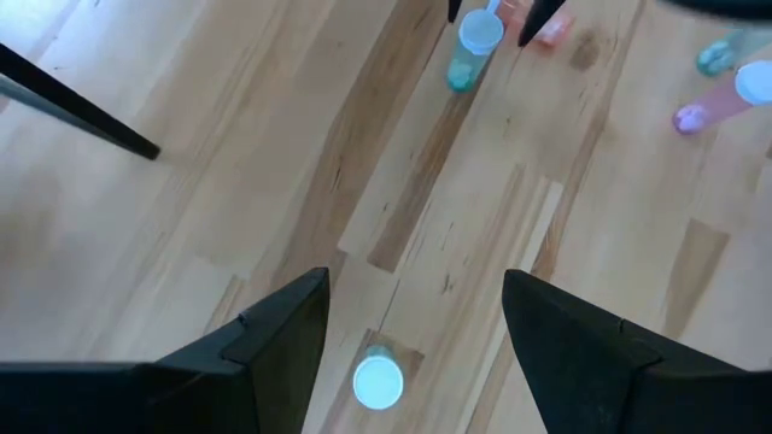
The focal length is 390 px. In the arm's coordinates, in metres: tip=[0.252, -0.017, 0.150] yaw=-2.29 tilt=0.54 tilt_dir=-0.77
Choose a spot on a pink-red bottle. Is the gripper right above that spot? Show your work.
Pink-red bottle: pixel (741, 92)
Spot straight below the gripper: (398, 293)
Gap right in the picture ≈ 0.213 m
Gap up in the picture ≈ 0.121 m
Picture right, in the arm's axes = (cos(yaw), sin(yaw)) = (cos(-2.29), sin(-2.29)) = (-0.659, -0.752)
Picture up, in the arm's axes = (-sin(yaw), cos(yaw)) = (0.752, -0.659)
Move = gap right · picture right + gap up · picture up = 0.213 · (-0.659, -0.752) + 0.121 · (0.752, -0.659) = (-0.049, -0.240) m
Goal = tip + move = (0.252, -0.017) + (-0.049, -0.240) = (0.203, -0.257) m
Distance to move = √((-0.049)² + (-0.240)²) = 0.245 m
Lined up (within 0.02 m)? 0.245 ≥ 0.02, so no
